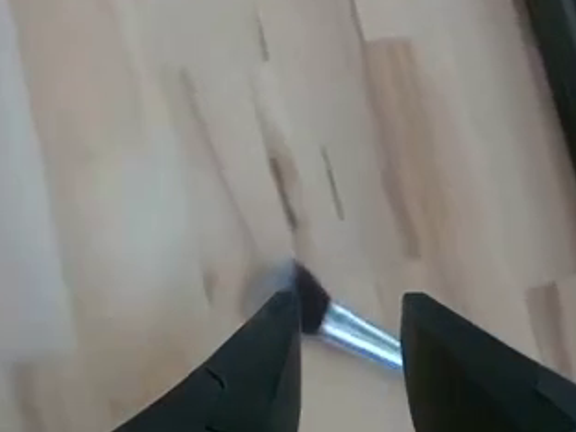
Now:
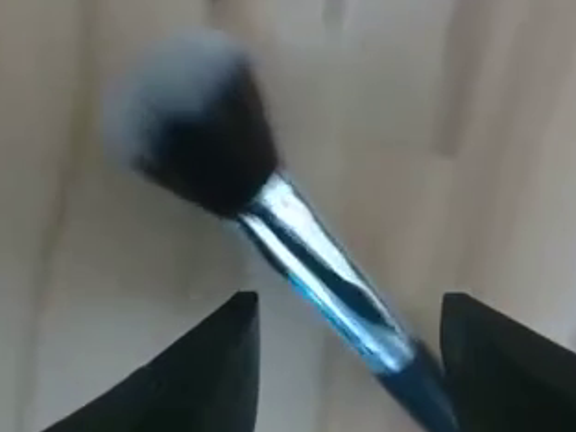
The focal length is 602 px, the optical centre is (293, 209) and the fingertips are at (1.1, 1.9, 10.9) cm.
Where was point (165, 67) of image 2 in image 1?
[282, 268]
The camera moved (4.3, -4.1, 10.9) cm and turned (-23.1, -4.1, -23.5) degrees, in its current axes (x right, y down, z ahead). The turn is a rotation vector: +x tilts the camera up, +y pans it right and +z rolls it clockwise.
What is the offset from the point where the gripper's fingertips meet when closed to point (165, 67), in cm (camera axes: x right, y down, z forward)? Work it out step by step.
In image 1: (282, 268)
Lens distortion: small
Corrected for the turn = (282, 268) rotated by (23.1, 4.1, 23.5) degrees = (353, 25)
Parallax in x = 353 − 165 = 188 px
Pixels from centre = 353 − 293 = 60 px
Depth = (focal length × move right − pixels from centre × move ahead) ÷ parallax = (602 × 4.3 − 60 × 10.9) ÷ 188 = (2588.6 − 654) ÷ 188 = 1934.6 ÷ 188 = 10.3 cm
Right of the camera = (x − centre x) × depth ÷ focal length = (165 − 293) × 10.3 ÷ 602 = -2.2 cm
Down from the camera = (y − centre y) × depth ÷ focal length = (67 − 209) × 10.3 ÷ 602 = -2.4 cm
Offset = (right, down, depth) − fingertips = (-2.2, -2.4, 10.3) − (1.1, 1.9, 10.9) = (-3.3, -4.3, -0.6) cm
Would the fingertips close on that exact spot? no
